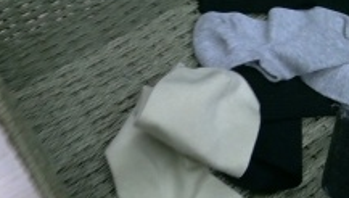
the grey sock at x=304, y=55 → the black sock at x=280, y=145 length: 3.0 in
the grey sock at x=304, y=55 distance to camera: 11.6 in
depth to the black sock at x=280, y=145: 10.8 in
straight-line distance point x=203, y=67 to the pale green ankle sock at x=187, y=176: 3.8 in
point x=150, y=13 depth beyond the pale green ankle sock at x=187, y=176: 2.6 in
point x=150, y=13 to point x=153, y=184 straight line: 6.2 in
point x=306, y=152 depth (from camera): 11.4 in
